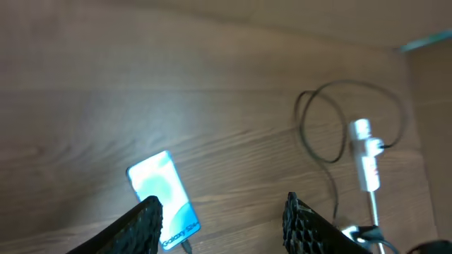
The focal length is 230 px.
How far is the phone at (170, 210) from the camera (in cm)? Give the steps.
Physical span ~ 15.9 cm
Opposite edges: (145, 159), (185, 239)
Span in pixels = sqrt((185 - 145)**2 + (239 - 159)**2) = 89 px
Depth = focal length * physical span / span in pixels = 230 * 15.9 / 89 = 41.1 cm
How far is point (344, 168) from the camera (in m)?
0.64
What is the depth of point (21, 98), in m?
0.33
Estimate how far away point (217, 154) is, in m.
0.47
